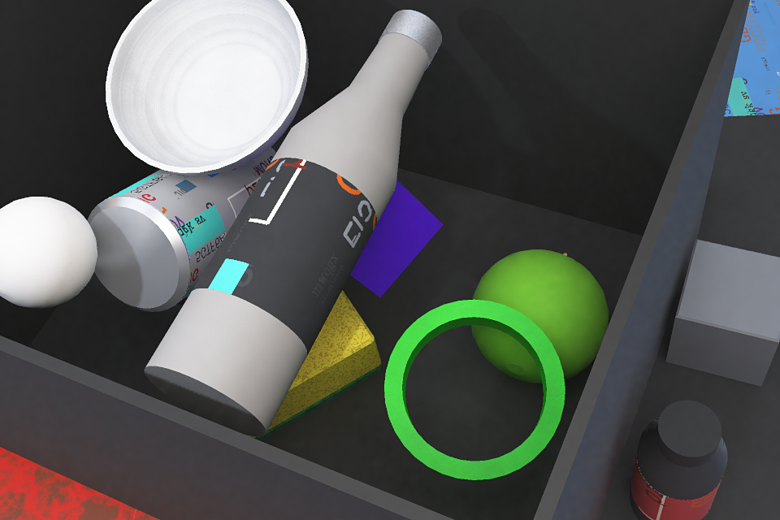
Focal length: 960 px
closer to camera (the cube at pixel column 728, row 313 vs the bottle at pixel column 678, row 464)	bottle
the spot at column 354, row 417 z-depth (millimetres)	601
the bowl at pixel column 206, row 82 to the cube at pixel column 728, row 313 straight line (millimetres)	327
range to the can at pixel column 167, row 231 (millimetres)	489
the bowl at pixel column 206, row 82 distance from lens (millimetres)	558
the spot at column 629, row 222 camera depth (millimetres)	641
